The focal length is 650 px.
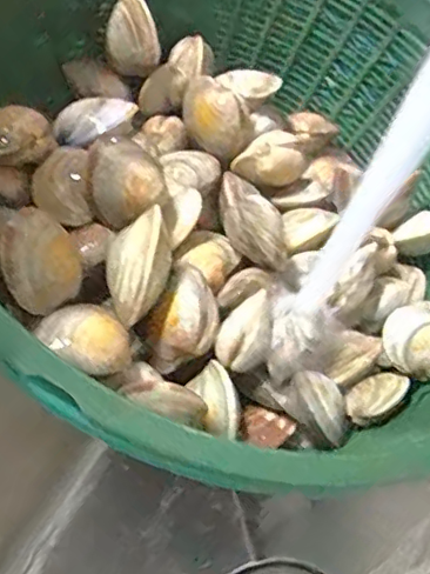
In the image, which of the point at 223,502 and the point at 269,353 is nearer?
the point at 269,353

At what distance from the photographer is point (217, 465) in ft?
0.640

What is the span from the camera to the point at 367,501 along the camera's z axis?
0.498 metres

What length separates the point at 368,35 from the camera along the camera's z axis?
377 mm

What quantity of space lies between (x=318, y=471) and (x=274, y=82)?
233mm

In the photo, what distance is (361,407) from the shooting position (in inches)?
11.69

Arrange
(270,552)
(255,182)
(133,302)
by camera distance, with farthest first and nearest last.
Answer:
(270,552)
(255,182)
(133,302)

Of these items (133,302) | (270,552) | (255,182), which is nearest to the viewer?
(133,302)

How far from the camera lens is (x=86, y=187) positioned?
0.295 metres

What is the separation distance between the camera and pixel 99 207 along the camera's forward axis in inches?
11.55

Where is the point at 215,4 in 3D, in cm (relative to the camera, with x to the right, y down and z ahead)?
(0.0, -16.0, 38.1)

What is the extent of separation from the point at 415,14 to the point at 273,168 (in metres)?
0.114

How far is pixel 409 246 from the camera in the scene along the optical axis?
1.174 feet

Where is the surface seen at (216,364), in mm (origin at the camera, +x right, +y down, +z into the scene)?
(0, 33, 278)

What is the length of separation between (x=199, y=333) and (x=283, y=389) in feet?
0.152

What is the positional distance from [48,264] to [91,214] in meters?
0.045

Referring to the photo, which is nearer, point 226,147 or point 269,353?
point 269,353

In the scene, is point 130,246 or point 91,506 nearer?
point 130,246

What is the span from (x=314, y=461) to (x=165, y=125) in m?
0.221

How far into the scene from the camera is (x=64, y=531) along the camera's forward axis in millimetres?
484

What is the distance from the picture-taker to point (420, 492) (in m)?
0.510

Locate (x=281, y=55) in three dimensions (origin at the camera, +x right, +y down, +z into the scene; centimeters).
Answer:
(3.9, -13.8, 40.3)
